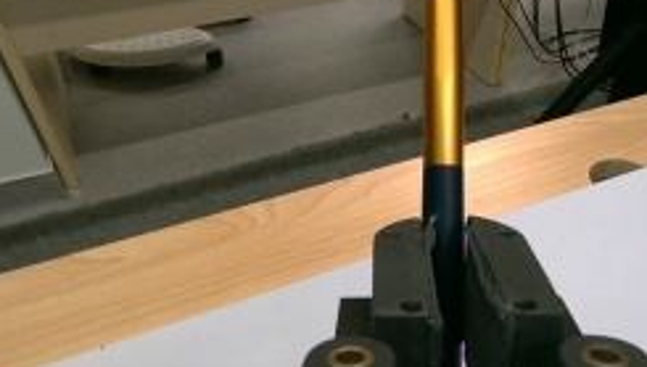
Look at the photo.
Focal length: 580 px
Weighing pixel [384, 96] against the thin brush at [442, 88] for camera distance, the nearer is the thin brush at [442, 88].
Seen from the camera, of pixel [365, 109] and pixel [64, 236] the further one is pixel [365, 109].
The distance from the camera to pixel [117, 3] is 1.24 metres.
Pixel [645, 17] has a depth from the camera of 1.23 metres.
The estimated depth of pixel [347, 225] from the camera is 0.37 metres.
Pixel [444, 67] appears at a camera distance of 0.09 metres.
